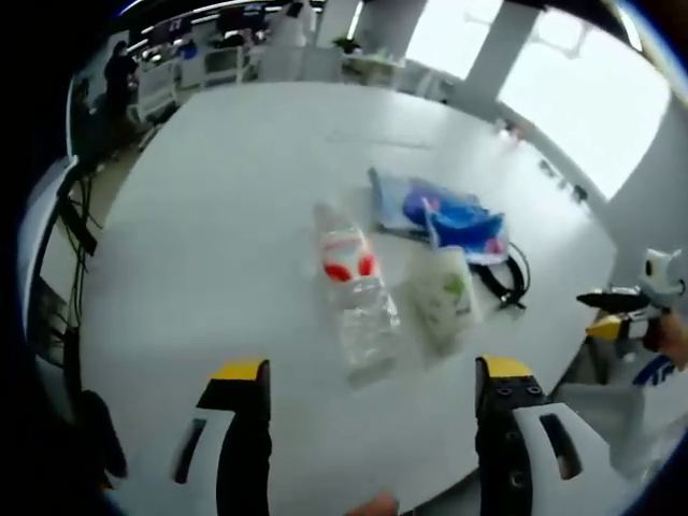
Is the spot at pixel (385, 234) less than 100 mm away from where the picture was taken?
no

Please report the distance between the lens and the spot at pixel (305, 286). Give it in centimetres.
approximately 23.0 cm

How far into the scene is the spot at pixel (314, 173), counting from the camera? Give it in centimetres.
approximately 33.5 cm

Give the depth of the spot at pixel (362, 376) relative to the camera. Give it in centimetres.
approximately 19.4 cm

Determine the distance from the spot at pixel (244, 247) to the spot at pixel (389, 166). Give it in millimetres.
approximately 298 mm

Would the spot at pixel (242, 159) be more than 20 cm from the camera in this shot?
yes

